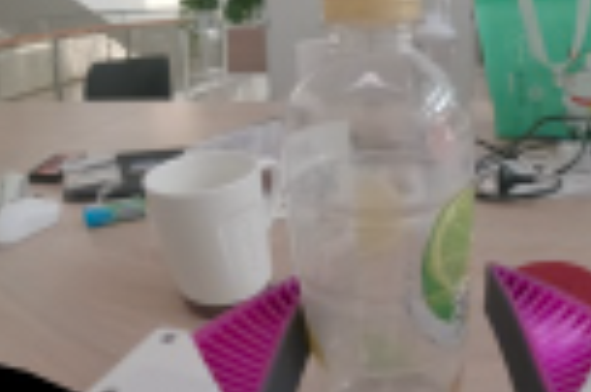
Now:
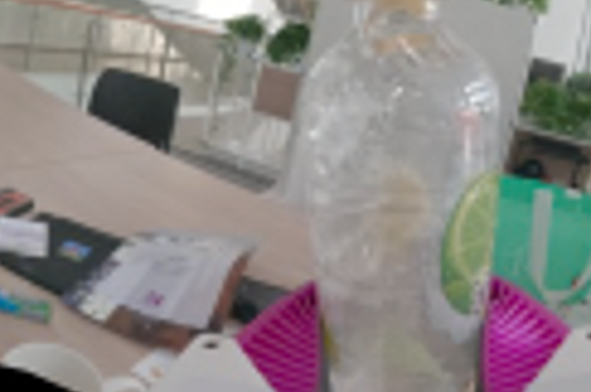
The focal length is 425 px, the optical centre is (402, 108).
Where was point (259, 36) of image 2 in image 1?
[214, 4]
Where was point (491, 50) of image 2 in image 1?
out of view
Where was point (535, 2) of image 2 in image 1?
out of view
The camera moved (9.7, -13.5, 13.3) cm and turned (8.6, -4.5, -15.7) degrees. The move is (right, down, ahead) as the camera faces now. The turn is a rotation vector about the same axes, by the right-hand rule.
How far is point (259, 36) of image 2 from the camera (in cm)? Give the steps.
In image 1: (214, 4)
Lens distortion: too large to triangulate
Depth ~ 341.4 cm
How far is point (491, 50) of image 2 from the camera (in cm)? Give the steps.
In image 1: out of view, so can't triangulate
Depth ~ 286.6 cm
